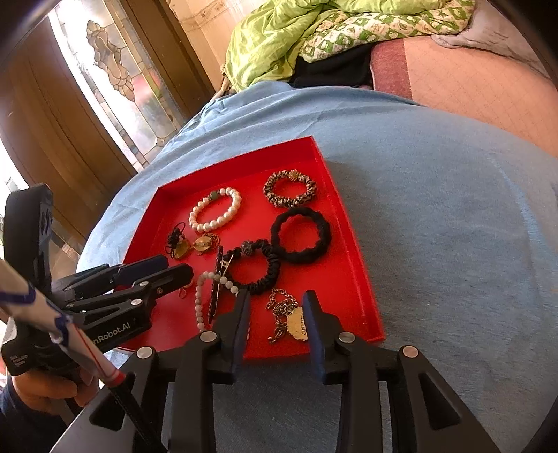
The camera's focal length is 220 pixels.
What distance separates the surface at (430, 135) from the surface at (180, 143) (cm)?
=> Approximately 57.3 cm.
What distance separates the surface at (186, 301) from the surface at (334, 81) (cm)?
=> Approximately 60.7 cm.
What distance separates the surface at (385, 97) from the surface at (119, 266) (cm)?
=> Approximately 55.2 cm.
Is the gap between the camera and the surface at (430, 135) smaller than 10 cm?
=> No.
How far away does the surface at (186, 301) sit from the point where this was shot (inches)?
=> About 7.2 in.
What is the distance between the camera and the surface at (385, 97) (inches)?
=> It's 13.7 in away.
